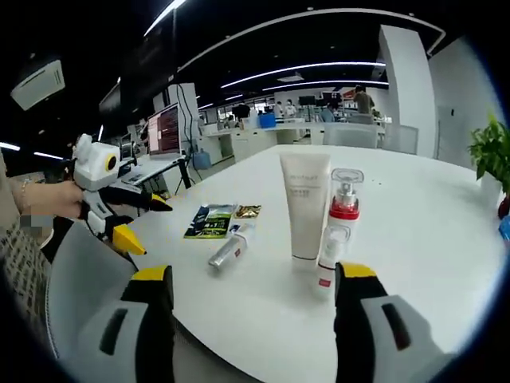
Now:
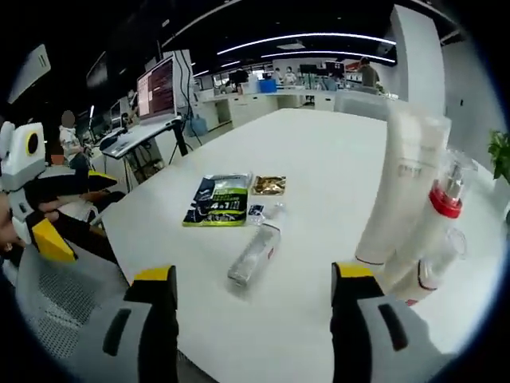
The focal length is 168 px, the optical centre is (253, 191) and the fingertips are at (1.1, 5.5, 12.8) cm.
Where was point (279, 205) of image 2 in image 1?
[248, 223]
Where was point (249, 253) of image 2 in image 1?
[223, 250]
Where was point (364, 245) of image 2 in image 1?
[293, 245]
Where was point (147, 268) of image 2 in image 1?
[146, 268]
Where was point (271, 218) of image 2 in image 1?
[241, 231]
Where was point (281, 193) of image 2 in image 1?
[255, 217]
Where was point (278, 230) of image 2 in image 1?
[244, 238]
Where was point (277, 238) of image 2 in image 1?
[243, 243]
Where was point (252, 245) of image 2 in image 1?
[225, 246]
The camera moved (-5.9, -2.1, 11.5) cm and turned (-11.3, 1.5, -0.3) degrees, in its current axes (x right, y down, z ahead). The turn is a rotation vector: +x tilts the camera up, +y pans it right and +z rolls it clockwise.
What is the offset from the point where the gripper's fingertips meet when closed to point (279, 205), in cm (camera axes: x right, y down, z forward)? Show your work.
Match in image 1: (248, 223)
Lens distortion: small
Corrected for the turn = (248, 223) rotated by (11.3, -1.5, 0.3) degrees = (244, 189)
Disparity in x = 244 - 279 = -35 px
Pixels from centre = 244 - 253 = -9 px
Depth = (focal length · move right - pixels from centre · move ahead) / disparity = (168 · (-5.9) - (-9) · 11.5) / (-35) = (-991.2 - (-103.5)) / (-35) = -887.7 / (-35) = 25.4 cm
Right of the camera = (x - centre x) · depth / focal length = (279 - 253) · 25.4 / 168 = 3.9 cm
Down from the camera = (y - centre y) · depth / focal length = (205 - 191) · 25.4 / 168 = 2.1 cm
From the fingertips = (right, down, depth) - fingertips = (3.9, 2.1, 25.4) - (1.1, 5.5, 12.8) = (2.8, -3.4, 12.6) cm
Would closing now pinch that exact spot? no
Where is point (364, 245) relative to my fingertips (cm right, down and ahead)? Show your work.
Match in image 1: (293, 245)
Lens distortion: too large to triangulate
Estimated depth ≈ 13.4 cm
Right of the camera ≈ 11.0 cm
Down from the camera ≈ 5.4 cm
From the fingertips = (right, down, depth) - fingertips = (11.0, 5.4, 13.4) - (1.1, 5.5, 12.8) = (9.9, -0.1, 0.6) cm
Would closing now pinch that exact spot? no
